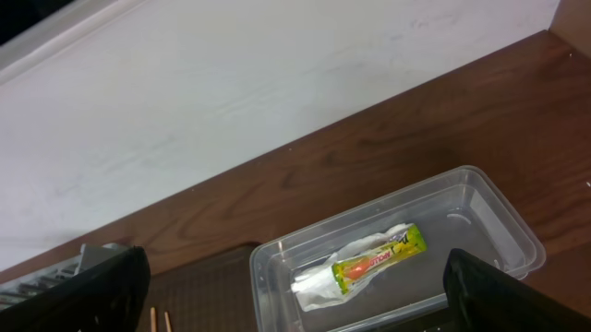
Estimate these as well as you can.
Depth to the spot at pixel <482, 211>, please. A rough figure will do. 15 in
If I'm looking through this camera, how far away is the spot at pixel <147, 55>? A rough figure will do. 17 in
Measure how far the spot at pixel <195, 194> and the spot at pixel <458, 257> are from each other. A rough figure will do. 25 in
Quick one: the spot at pixel <458, 257> or the spot at pixel <173, 157>, which is farther out from the camera? The spot at pixel <173, 157>
Estimate the real-world distance between the spot at pixel <173, 157> and the spot at pixel <147, 55>. A rough figure will do. 9 in
Camera-to-spot at pixel <226, 151> range? A rough figure will do. 24 in
Less than 70 in from the camera: is that where the spot at pixel <195, 194> is? True or false? True
